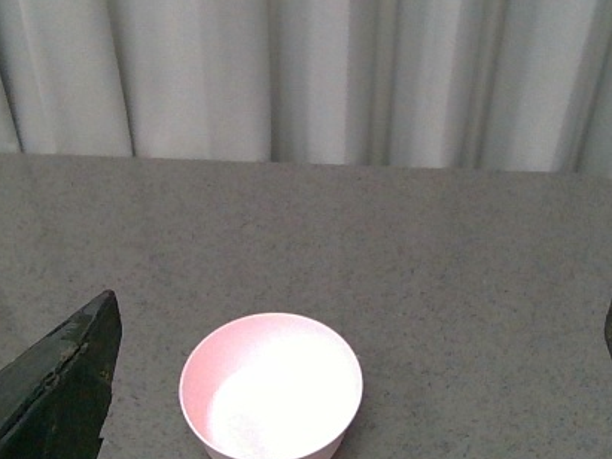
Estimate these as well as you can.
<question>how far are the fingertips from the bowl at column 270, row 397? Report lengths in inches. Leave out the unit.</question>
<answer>14.3</answer>
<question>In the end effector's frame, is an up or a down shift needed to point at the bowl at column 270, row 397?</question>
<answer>down</answer>
